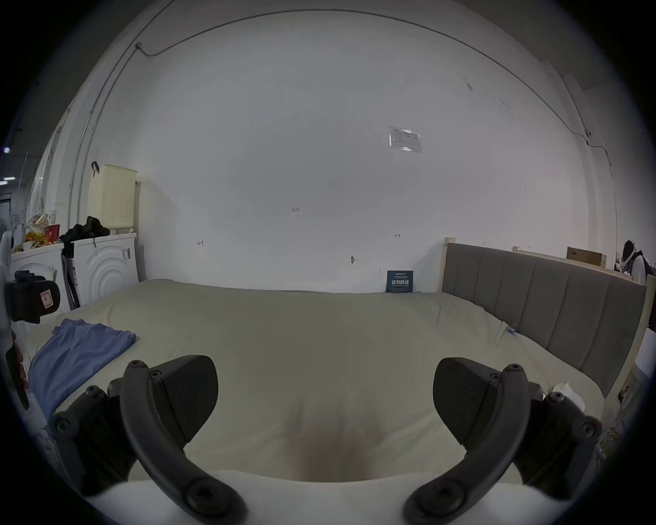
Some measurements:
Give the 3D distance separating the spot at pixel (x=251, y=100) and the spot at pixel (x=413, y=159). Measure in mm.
1150 millimeters.

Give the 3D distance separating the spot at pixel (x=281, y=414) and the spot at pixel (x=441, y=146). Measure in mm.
1561 millimeters.

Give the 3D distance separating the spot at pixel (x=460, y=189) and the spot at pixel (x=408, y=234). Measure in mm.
527 millimeters.

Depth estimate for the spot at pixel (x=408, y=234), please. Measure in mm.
1116 millimeters.

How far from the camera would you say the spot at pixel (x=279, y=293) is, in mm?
1042 millimeters.

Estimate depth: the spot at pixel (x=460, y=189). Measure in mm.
1067 millimeters.

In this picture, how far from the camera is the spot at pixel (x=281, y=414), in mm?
290 millimeters.

